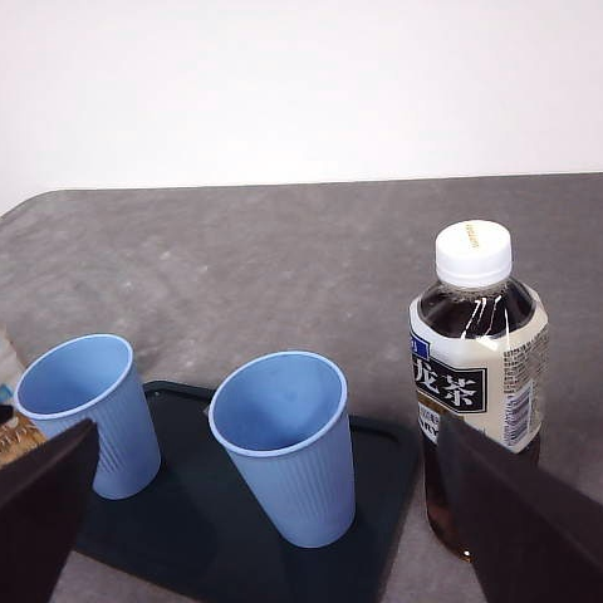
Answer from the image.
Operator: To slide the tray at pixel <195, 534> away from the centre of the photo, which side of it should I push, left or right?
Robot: right
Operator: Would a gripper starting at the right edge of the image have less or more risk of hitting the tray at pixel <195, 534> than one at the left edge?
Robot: less
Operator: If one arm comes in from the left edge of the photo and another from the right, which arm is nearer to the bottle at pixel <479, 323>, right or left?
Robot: right
